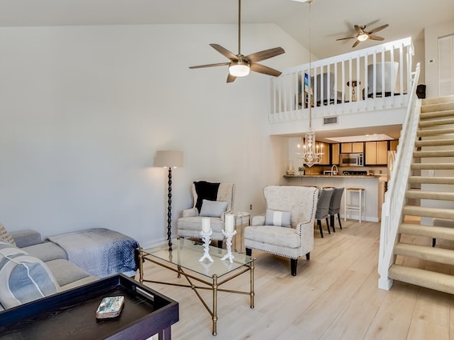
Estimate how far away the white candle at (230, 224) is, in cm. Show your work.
Endpoints: (229, 213), (229, 232)
Actual span ≈ 18.5 cm
Apparent span = 232 − 213 = 19 px
Focal length ≈ 270 px
Distance from the camera = focal length × actual span / apparent span = 270 × 18.5 / 19 = 262.9 cm
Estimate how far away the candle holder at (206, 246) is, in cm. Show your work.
Endpoints: (209, 230), (209, 261)
Actual span ≈ 30.3 cm
Apparent span = 261 − 230 = 31 px
Distance from the camera = focal length × actual span / apparent span = 270 × 30.3 / 31 = 263.9 cm
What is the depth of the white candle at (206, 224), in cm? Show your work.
Endpoints: (206, 217), (206, 233)
Actual span ≈ 15.2 cm
Apparent span = 233 − 217 = 16 px
Distance from the camera = focal length × actual span / apparent span = 270 × 15.2 / 16 = 256.5 cm
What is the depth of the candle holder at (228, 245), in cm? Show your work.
Endpoints: (233, 230), (231, 263)
Actual span ≈ 31.9 cm
Apparent span = √((233 − 231)² + (263 − 230)²) = 33 px
Distance from the camera = focal length × actual span / apparent span = 270 × 31.9 / 33 = 261.0 cm
